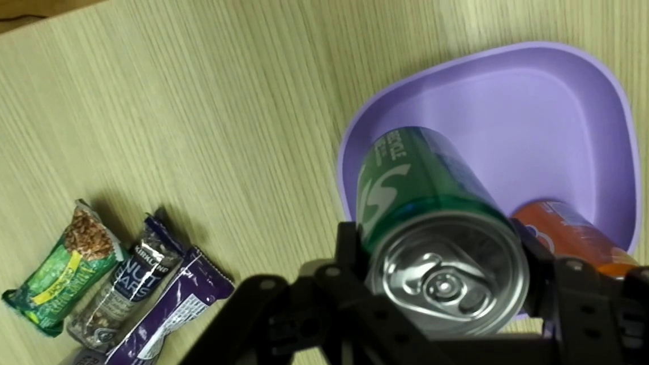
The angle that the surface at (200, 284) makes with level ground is 24 deg.
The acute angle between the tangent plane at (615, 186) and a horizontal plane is 37 deg.
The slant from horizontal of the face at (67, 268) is 4 deg.
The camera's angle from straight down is 18 deg.
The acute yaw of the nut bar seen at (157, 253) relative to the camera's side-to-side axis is 51 deg.
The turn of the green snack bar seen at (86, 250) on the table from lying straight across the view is 46 deg.
